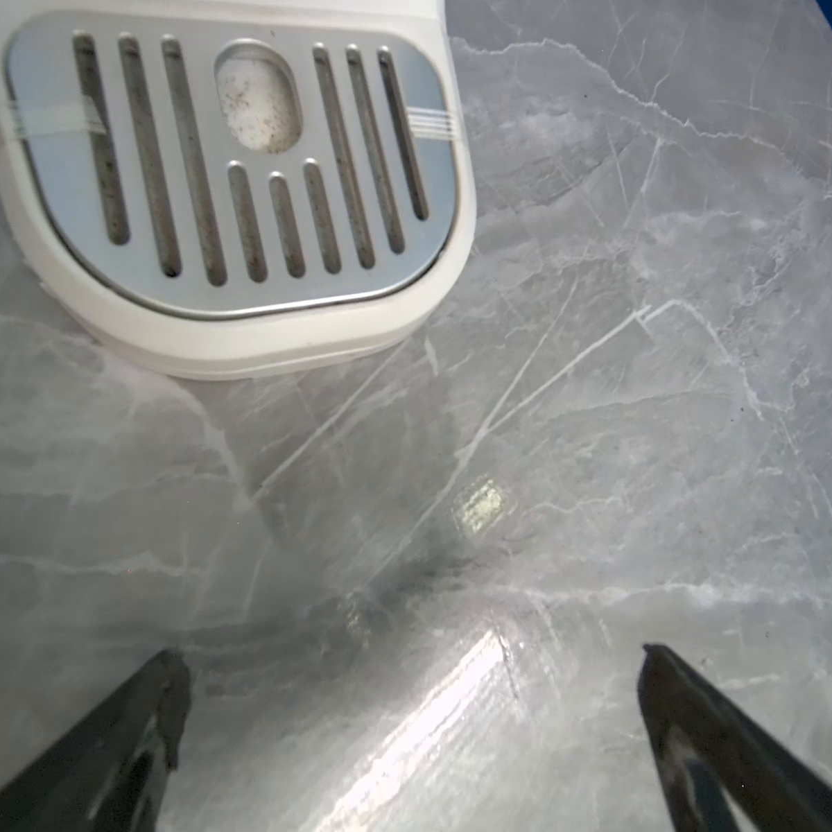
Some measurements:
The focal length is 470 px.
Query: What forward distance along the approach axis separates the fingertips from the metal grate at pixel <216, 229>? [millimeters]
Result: 53 mm.
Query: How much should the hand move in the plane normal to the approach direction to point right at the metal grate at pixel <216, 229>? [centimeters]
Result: Left: 4.7 cm / up: 7.4 cm.
